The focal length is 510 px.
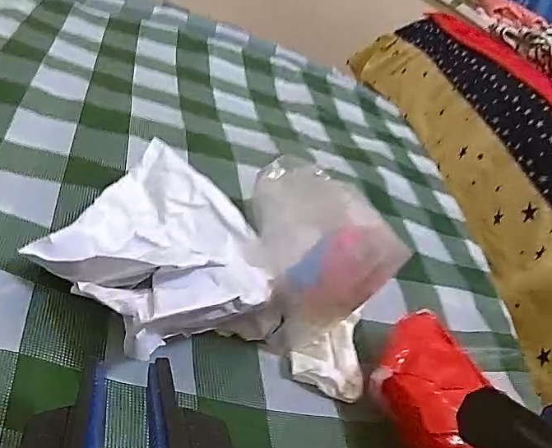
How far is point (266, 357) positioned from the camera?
0.193 meters

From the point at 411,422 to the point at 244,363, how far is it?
0.226ft

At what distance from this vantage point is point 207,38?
44.0cm

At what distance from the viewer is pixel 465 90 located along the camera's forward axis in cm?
82.1

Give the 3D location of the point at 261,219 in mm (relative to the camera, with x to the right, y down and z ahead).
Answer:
(-6, -2, 215)

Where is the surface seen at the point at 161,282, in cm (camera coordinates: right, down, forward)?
(-3.6, 1.9, 15.8)

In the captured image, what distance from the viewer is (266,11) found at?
4.775 feet

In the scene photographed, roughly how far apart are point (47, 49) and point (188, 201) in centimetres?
18.9

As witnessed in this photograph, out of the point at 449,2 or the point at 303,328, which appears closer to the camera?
the point at 303,328

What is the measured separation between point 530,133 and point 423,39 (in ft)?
1.469

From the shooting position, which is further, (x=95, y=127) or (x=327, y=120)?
(x=327, y=120)

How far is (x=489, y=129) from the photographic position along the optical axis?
73.4cm

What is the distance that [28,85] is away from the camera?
9.93 inches

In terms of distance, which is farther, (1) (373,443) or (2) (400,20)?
(2) (400,20)

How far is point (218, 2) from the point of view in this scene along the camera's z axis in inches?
55.55

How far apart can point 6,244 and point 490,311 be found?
0.270 m

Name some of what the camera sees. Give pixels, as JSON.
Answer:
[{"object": "clear plastic bag", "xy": [325, 237]}]

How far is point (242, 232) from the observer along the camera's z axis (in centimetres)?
20.2
